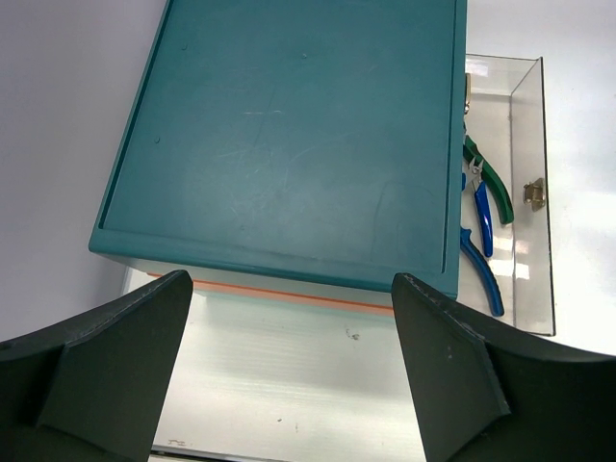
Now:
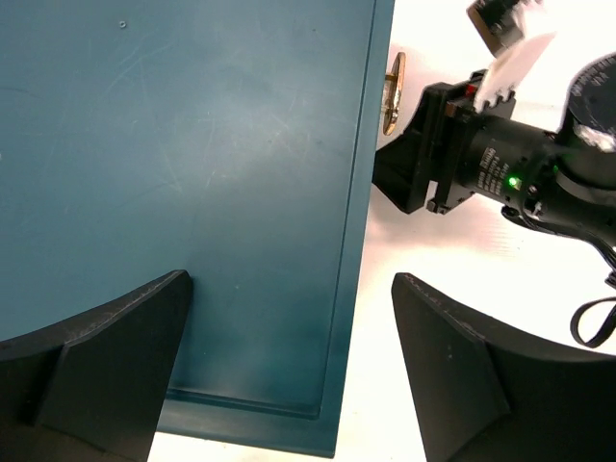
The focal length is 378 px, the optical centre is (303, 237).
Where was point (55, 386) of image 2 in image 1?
on the gripper
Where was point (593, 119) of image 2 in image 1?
moved
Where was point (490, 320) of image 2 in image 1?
on the gripper
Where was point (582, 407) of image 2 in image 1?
on the gripper
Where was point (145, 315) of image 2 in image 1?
on the gripper
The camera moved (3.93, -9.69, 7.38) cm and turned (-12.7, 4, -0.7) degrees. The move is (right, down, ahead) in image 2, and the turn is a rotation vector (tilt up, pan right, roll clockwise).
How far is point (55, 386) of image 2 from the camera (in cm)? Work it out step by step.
Match in image 1: it moves with the camera, so can't triangulate
Estimated depth ≈ 6.8 cm
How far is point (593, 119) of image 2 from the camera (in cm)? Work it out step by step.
Match in image 1: it moved, so can't triangulate
Estimated depth ≈ 17.0 cm
